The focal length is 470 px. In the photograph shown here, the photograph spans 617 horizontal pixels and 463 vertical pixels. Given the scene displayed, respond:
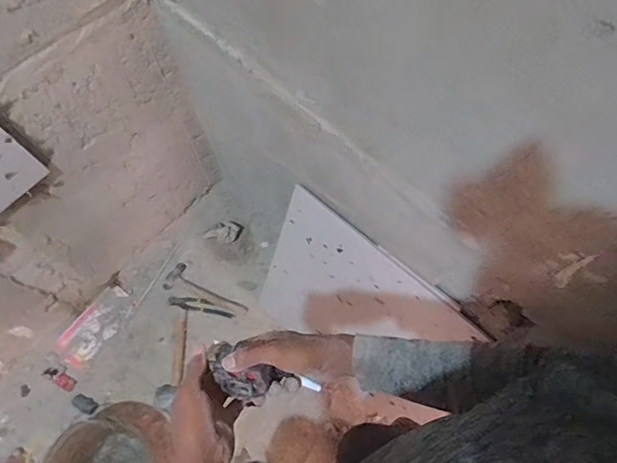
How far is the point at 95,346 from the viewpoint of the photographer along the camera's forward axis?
1519mm

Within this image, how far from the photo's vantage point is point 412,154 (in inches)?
26.76

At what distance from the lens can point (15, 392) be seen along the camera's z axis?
4.839ft

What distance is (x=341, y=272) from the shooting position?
1.16 metres

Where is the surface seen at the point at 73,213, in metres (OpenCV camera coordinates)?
(-0.600, -0.046, 1.215)

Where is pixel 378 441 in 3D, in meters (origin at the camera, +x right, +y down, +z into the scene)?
(0.146, 0.436, 0.985)

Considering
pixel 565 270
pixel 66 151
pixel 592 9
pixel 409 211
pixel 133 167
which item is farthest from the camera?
pixel 133 167

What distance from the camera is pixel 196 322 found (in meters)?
1.55

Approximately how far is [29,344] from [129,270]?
0.36 m

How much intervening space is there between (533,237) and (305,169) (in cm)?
53.3

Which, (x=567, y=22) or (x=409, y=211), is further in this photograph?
(x=409, y=211)

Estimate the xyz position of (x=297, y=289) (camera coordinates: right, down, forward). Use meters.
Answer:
(-0.031, 0.167, 1.352)

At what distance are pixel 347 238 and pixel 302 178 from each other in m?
0.17

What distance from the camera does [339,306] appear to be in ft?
4.08

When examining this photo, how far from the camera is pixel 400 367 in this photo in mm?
516

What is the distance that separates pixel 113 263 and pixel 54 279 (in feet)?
0.69

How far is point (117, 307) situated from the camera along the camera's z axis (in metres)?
1.57

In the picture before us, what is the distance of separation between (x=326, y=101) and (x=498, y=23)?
343 millimetres

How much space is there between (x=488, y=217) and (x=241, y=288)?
1073 millimetres

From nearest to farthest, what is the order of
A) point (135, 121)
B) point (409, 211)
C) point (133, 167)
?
point (409, 211), point (135, 121), point (133, 167)

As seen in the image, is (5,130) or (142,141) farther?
(142,141)

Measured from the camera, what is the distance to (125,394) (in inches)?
57.94

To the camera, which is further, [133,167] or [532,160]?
[133,167]
